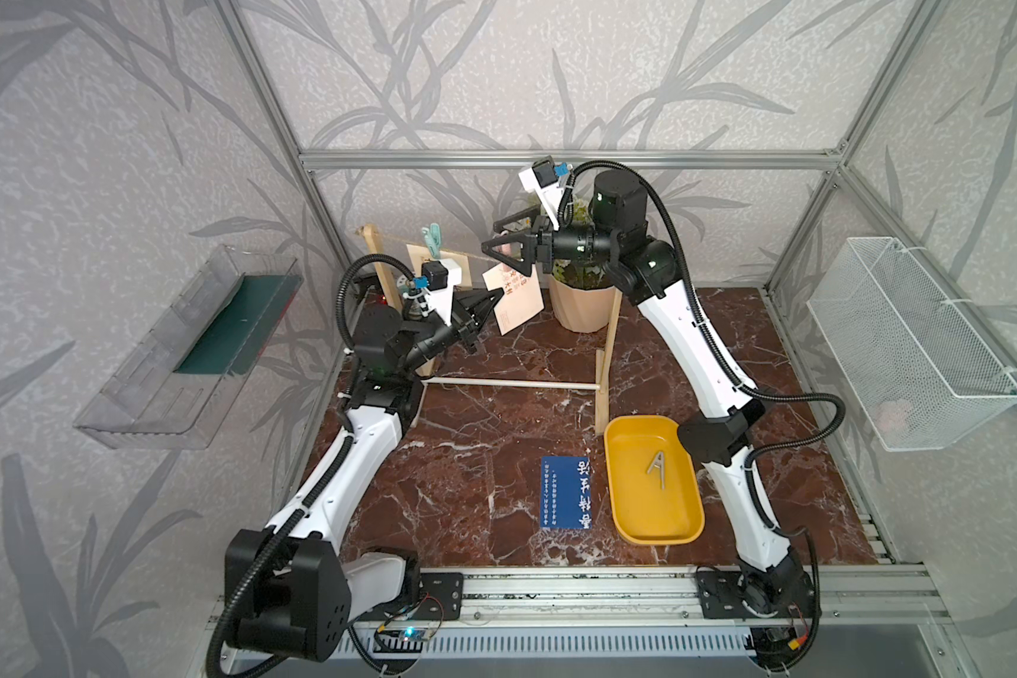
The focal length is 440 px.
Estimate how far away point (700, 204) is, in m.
1.07
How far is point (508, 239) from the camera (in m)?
0.59
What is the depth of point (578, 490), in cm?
87.1
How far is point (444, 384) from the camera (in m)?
1.03
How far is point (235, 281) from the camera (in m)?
0.79
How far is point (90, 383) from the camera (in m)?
0.55
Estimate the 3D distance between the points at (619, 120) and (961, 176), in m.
0.59
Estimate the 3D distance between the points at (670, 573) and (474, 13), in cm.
106.2
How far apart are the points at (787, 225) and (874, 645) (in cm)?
88.4
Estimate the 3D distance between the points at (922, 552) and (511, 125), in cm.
113.0
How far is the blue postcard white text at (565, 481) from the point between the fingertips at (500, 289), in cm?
43.4
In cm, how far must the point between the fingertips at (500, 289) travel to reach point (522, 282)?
4.2
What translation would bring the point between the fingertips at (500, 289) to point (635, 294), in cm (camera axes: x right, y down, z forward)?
19.1, 1.5, -10.9
